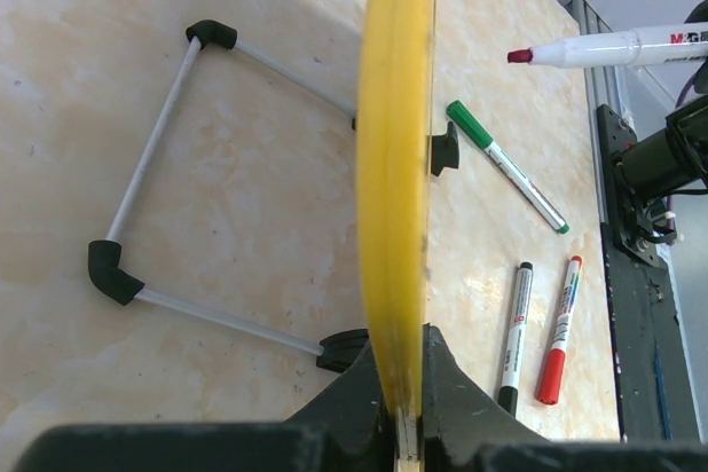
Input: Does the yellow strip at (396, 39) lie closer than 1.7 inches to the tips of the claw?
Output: no
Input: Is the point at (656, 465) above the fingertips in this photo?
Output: no
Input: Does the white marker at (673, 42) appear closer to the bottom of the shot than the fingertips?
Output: no
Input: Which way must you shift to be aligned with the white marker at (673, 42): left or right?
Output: right
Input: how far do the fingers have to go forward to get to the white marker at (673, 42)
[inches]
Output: 3 inches
